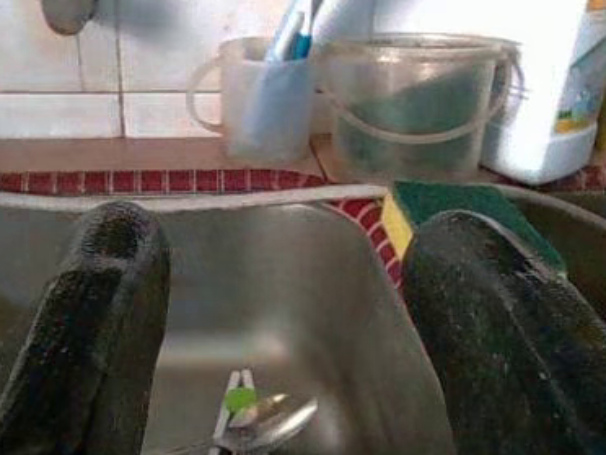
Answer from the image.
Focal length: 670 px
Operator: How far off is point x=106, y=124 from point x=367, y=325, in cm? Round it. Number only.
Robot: 25
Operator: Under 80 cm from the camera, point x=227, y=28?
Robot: Yes.
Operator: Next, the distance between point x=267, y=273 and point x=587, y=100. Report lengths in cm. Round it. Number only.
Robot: 24
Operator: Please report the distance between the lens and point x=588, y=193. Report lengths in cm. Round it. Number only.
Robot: 49
